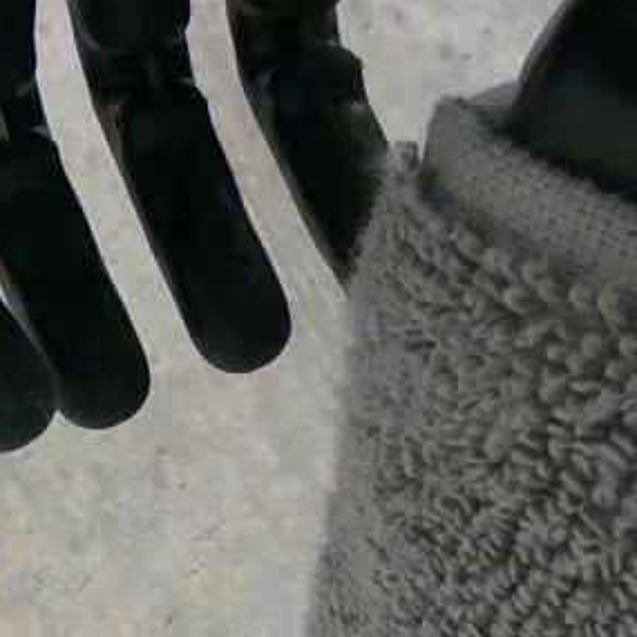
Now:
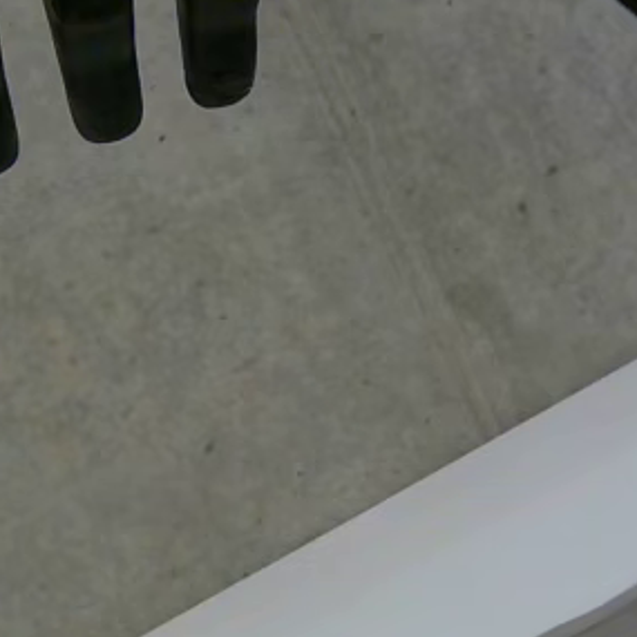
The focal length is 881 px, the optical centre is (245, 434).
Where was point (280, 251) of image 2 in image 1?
[241, 418]
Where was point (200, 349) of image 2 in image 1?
[160, 518]
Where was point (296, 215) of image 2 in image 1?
[256, 383]
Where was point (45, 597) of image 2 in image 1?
out of view
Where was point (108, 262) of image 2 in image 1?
[67, 431]
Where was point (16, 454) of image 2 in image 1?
out of view
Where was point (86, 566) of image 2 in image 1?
out of view
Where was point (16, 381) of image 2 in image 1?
out of view
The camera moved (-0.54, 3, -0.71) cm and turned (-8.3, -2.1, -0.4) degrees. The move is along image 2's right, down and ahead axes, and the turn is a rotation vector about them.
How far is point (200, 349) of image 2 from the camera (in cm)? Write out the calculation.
Match in image 1: (160, 518)
Lens distortion: small
With the camera's turn undone = (160, 518) rotated by (8.3, 2.1, 0.4) degrees = (193, 390)
Parallax in y = 390 - 349 = 41 px
Pixels from centre = 390 - 434 = -44 px
Depth = (focal length * move down - pixels from centre * move ahead) / parallax = (881 * 3 - (-44) * (-0.71)) / 41 = (2643 - 31.24) / 41 = 2611.76 / 41 = 63.7 cm
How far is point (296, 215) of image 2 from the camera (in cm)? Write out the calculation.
Match in image 1: (256, 383)
Lens distortion: small
With the camera's turn undone = (256, 383) rotated by (8.3, 2.1, 0.4) degrees = (290, 253)
Parallax in y = 253 - 215 = 38 px
Pixels from centre = 253 - 434 = -181 px
Depth = (focal length * move down - pixels from centre * move ahead) / parallax = (881 * 3 - (-181) * (-0.71)) / 38 = (2643 - 128.51) / 38 = 2514.49 / 38 = 66.2 cm
